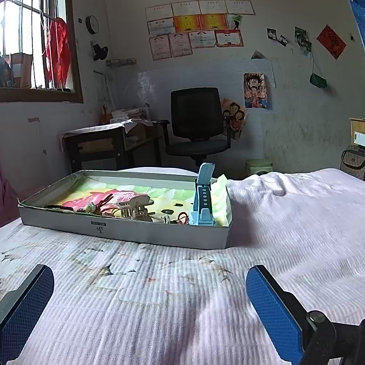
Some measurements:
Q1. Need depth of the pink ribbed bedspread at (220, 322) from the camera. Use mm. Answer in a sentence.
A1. The pink ribbed bedspread at (220, 322) has a depth from the camera of 157 mm.

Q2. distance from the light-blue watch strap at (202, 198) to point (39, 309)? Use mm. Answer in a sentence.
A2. The light-blue watch strap at (202, 198) and point (39, 309) sit about 285 mm from each other.

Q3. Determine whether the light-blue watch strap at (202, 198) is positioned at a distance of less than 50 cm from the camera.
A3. Yes

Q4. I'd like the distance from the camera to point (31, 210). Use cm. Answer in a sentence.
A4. Seen from the camera, point (31, 210) lies at a depth of 31.1 cm.

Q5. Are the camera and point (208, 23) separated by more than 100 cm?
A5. Yes

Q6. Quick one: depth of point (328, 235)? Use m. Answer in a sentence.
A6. The camera is separated from point (328, 235) by 0.313 m.

